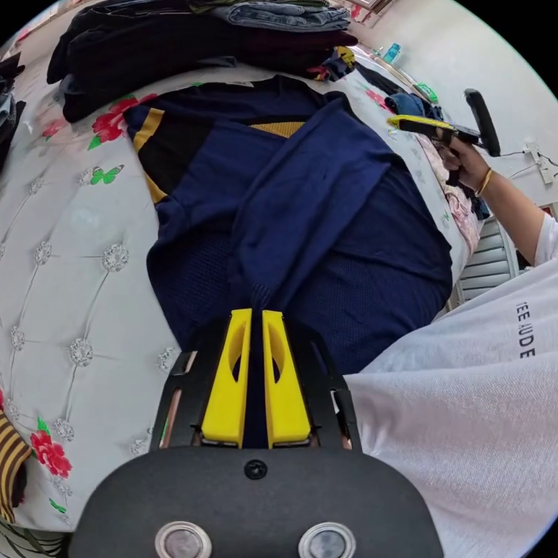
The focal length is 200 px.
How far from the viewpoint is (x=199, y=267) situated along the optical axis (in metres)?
0.198

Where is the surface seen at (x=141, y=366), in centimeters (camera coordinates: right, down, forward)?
(-13.8, 8.3, 16.1)

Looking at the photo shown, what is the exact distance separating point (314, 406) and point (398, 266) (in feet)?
0.962

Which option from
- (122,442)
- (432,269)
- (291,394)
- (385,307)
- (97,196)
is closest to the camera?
(291,394)

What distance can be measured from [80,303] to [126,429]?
0.146m

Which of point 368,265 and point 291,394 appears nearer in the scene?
point 291,394

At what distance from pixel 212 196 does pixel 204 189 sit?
14 mm

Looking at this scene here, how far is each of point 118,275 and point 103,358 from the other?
0.295ft

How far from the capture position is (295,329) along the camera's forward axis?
0.340 ft

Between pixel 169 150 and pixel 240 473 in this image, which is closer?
pixel 240 473

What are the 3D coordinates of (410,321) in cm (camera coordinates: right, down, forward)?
(20.8, 5.9, 28.0)

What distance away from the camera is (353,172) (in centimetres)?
29.2

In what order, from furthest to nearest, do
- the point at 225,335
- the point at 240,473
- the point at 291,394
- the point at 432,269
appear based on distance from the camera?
the point at 432,269, the point at 225,335, the point at 291,394, the point at 240,473

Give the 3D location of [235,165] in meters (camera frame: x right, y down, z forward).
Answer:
(-0.051, -0.145, 0.235)

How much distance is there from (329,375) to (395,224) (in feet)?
1.031

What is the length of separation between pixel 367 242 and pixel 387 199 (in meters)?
0.108

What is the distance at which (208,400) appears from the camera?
0.203 feet

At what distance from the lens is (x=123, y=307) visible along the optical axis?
0.167m

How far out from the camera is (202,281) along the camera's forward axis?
0.196 meters

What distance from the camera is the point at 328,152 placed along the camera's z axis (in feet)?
0.928

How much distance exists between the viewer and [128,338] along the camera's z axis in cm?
16.3

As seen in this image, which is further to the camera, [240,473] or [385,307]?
[385,307]

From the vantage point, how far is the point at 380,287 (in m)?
0.270
